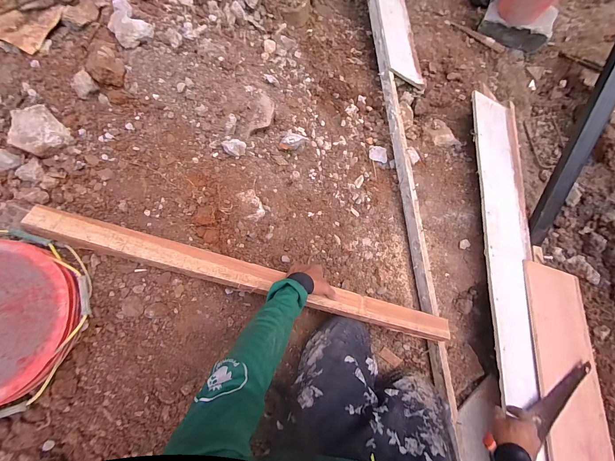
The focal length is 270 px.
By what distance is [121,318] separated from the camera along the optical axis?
0.584 metres

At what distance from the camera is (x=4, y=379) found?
0.446 metres

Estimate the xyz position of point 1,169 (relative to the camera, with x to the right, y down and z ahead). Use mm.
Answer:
(-670, -133, 600)

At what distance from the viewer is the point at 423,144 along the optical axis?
1062 millimetres

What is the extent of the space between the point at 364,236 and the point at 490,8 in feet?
4.419

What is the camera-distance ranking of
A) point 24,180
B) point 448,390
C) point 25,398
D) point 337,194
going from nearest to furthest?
point 25,398
point 24,180
point 448,390
point 337,194

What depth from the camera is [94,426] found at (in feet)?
1.733

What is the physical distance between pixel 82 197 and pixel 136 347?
0.358 metres

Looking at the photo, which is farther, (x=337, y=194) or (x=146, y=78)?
(x=337, y=194)

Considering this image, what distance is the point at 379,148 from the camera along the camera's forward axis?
3.400ft

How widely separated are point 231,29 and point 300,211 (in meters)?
0.641

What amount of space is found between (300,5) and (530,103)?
3.698ft

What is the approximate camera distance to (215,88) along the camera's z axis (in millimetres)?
724

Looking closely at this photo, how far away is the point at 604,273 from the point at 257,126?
133.3 cm

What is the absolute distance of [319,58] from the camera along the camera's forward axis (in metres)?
1.038

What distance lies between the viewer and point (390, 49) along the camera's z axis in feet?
3.538

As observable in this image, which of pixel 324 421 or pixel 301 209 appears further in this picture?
pixel 301 209

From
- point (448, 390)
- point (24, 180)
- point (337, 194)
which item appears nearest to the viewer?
point (24, 180)

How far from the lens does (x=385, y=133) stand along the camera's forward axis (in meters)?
1.067

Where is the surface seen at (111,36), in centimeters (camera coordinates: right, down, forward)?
(-49.8, -49.5, 69.7)

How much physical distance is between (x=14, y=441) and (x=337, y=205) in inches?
36.14

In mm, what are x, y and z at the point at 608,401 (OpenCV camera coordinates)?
(972, 555, 884)

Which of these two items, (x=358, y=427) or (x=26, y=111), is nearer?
(x=358, y=427)
